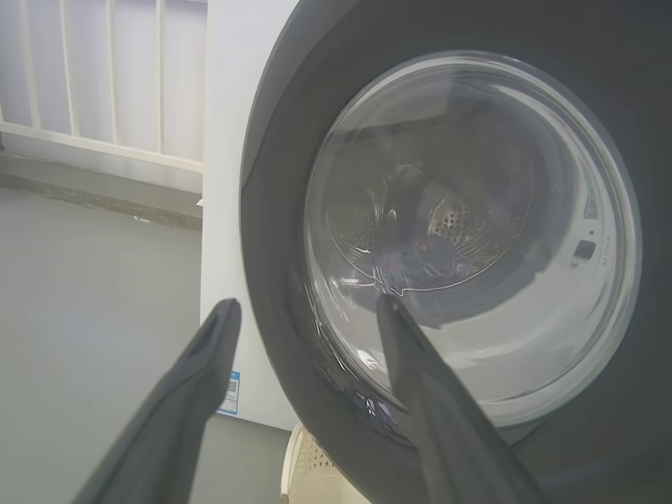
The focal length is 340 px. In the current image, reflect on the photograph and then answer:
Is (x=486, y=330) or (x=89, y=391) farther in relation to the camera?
(x=89, y=391)

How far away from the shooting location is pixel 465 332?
0.494 metres

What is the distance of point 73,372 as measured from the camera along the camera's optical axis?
2.030ft

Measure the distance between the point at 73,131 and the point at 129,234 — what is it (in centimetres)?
41.4

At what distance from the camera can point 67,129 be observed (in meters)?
1.096

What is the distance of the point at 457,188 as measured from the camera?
40.5 centimetres

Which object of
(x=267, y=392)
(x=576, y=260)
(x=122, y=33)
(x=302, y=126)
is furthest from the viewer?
(x=122, y=33)

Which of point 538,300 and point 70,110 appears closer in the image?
point 538,300

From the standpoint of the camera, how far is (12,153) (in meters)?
1.200

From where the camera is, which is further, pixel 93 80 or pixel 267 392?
pixel 93 80

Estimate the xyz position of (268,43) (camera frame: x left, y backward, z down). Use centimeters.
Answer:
(6.8, -33.5, -21.3)

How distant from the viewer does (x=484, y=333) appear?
0.490m

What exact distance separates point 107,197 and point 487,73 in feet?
4.030

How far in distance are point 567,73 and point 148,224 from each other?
4.133 feet

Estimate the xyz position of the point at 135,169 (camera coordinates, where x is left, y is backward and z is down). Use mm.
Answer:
(737, -1199, -302)

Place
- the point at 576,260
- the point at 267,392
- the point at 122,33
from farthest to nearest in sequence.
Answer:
the point at 122,33, the point at 267,392, the point at 576,260

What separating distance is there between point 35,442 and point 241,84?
62.1 cm

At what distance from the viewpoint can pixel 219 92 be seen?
0.362 m

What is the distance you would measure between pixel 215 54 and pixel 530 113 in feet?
1.088

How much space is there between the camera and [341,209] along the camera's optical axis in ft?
1.407

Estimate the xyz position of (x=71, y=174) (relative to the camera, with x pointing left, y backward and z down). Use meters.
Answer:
(0.977, -1.181, -0.286)

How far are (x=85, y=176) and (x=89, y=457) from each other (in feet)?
3.524

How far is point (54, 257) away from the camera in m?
0.922
